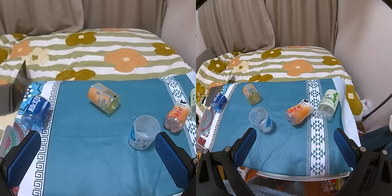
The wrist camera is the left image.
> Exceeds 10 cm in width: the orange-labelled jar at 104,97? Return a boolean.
false
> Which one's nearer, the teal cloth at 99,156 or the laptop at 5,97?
the teal cloth
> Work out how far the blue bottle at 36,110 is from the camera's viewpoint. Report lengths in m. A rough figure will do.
0.32 m
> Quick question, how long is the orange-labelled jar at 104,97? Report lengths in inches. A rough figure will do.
4 in
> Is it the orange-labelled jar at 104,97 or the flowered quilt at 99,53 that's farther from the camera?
the flowered quilt
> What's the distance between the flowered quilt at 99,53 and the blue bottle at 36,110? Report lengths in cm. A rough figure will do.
71 cm
